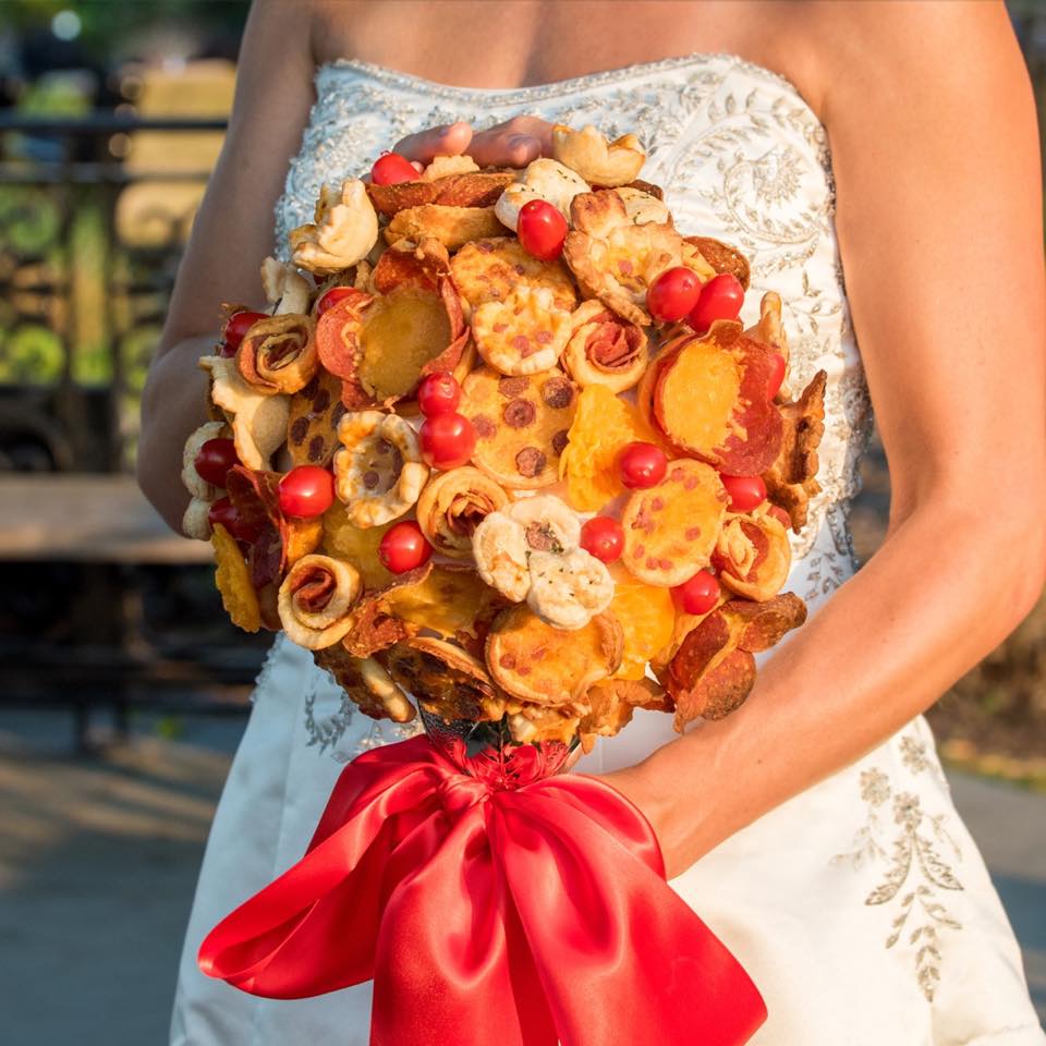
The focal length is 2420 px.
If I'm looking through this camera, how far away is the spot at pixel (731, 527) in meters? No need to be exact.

1.3 m

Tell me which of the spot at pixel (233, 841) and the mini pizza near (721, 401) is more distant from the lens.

the spot at pixel (233, 841)

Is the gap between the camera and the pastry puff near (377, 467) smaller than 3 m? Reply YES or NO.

YES

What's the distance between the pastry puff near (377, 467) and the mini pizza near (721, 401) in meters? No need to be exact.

0.2 m

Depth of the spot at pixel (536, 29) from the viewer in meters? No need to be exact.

1.8 m

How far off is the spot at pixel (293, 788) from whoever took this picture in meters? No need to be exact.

1.8 m

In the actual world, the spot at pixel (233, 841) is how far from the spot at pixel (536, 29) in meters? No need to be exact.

0.7 m

